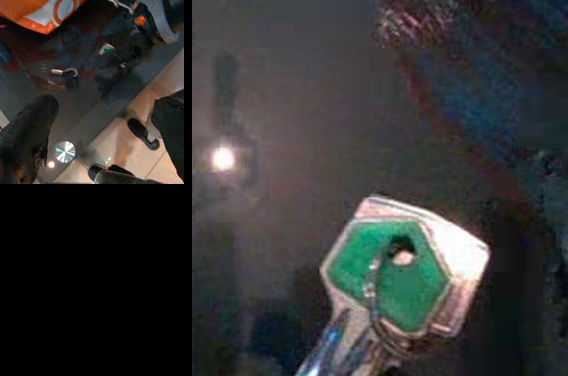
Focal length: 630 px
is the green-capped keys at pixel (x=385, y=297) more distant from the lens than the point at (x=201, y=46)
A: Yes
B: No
B
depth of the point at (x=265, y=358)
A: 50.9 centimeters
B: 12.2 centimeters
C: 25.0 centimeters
B
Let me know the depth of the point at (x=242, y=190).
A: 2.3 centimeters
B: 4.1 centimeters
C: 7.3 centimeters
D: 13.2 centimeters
D
